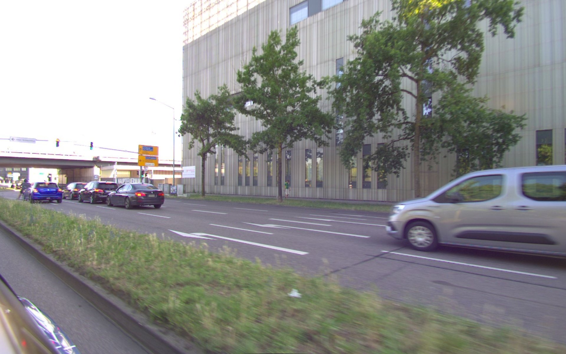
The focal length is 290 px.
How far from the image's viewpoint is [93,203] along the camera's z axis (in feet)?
65.7

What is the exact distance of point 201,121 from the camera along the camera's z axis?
27.1 m

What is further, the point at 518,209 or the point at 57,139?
the point at 57,139

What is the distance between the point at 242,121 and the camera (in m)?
35.2

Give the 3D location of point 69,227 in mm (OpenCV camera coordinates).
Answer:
(-5273, 1249, 7419)

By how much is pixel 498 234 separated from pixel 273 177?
87.4 ft

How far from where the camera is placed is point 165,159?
256 ft

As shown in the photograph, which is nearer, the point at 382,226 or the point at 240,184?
the point at 382,226

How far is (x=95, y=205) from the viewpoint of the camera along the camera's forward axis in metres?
20.0

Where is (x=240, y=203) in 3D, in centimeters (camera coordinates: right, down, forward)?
(-298, 208, 2302)

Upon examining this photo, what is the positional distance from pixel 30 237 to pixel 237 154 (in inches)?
932

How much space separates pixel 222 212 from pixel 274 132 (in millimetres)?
7531

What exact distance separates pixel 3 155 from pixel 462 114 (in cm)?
7553

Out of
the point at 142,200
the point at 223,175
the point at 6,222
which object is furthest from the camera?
the point at 223,175

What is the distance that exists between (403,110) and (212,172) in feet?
86.0

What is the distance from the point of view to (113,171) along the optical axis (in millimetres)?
61720

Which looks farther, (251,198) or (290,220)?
(251,198)

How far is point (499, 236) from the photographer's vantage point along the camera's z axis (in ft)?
17.8

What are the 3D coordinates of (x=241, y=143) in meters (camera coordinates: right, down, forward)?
(-3.60, -3.10, 28.87)

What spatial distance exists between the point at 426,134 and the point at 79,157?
7201 cm

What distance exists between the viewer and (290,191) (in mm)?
30109

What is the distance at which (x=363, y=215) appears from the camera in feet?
51.7

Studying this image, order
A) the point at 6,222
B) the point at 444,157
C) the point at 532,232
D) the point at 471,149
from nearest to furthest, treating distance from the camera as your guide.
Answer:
1. the point at 532,232
2. the point at 6,222
3. the point at 471,149
4. the point at 444,157
